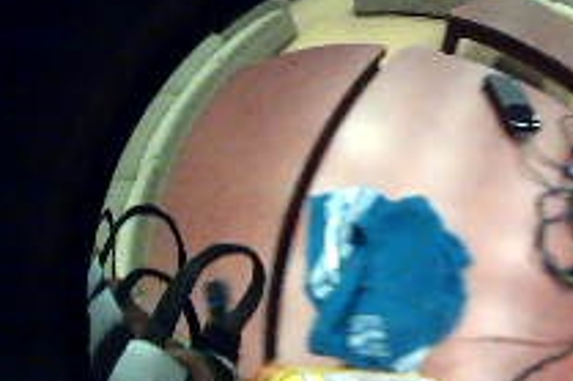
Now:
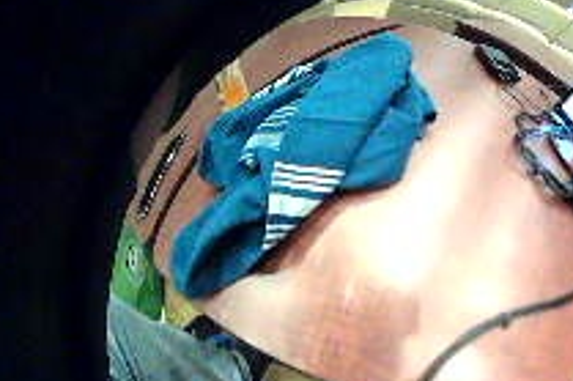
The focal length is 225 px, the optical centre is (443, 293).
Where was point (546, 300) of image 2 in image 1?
[554, 361]
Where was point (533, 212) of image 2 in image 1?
[550, 306]
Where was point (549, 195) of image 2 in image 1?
[564, 287]
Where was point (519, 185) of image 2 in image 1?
[541, 287]
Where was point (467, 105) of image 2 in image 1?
[499, 208]
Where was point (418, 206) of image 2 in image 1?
[471, 328]
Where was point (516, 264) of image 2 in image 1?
[535, 346]
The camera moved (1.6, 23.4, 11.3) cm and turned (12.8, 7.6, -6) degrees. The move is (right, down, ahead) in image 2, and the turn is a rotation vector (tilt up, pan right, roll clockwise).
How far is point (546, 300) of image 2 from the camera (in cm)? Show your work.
In image 1: (554, 361)
Lens distortion: too large to triangulate
Depth by eye ≈ 26.9 cm
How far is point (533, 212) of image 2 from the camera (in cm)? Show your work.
In image 1: (550, 306)
Lens distortion: too large to triangulate
Depth by eye ≈ 26.9 cm
